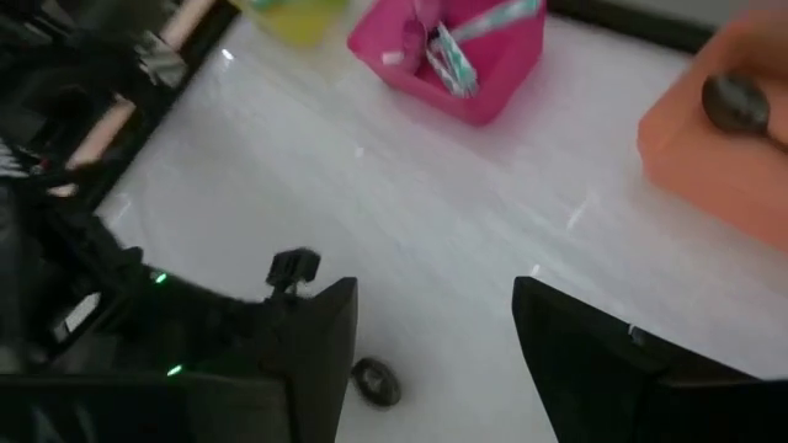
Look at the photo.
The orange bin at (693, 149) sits 320 mm from the gripper's fingertips.
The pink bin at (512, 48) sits 308 mm from the gripper's fingertips.
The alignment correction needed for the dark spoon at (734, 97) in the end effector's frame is 244 mm right and 41 mm up.
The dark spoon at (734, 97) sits 328 mm from the gripper's fingertips.
